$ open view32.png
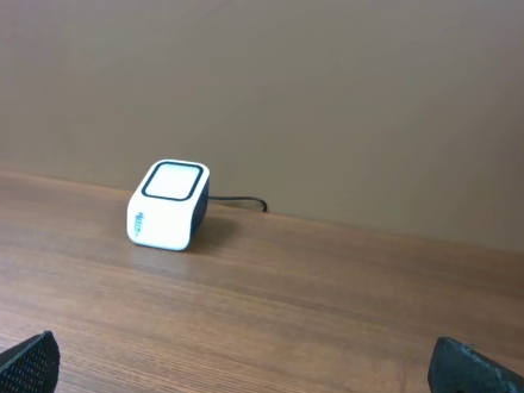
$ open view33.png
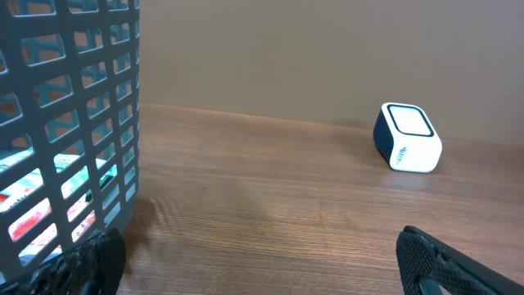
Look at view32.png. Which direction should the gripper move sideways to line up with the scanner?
left

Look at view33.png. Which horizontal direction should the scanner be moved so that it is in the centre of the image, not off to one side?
left

